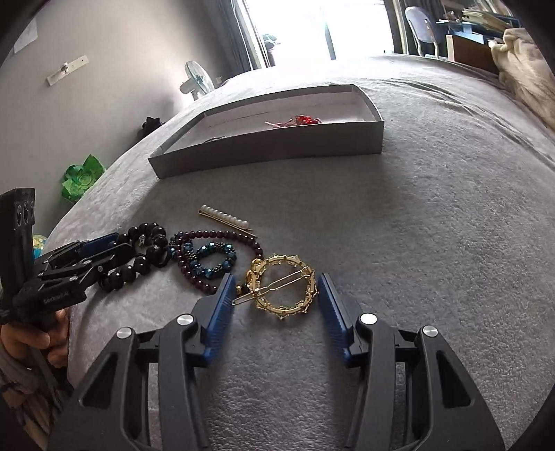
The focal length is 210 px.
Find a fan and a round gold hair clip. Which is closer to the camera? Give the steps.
Fan: at (199, 82), depth ≈ 143.0 cm
Round gold hair clip: at (259, 265), depth ≈ 12.6 cm
Depths: 12.6 < 143.0
Closer to the camera: round gold hair clip
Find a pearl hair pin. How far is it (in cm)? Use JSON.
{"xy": [220, 217], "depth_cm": 17.2}
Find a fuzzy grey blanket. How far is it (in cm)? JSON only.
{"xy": [436, 230], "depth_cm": 11.5}
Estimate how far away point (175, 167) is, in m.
0.249
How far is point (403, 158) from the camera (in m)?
0.173
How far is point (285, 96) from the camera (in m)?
0.327
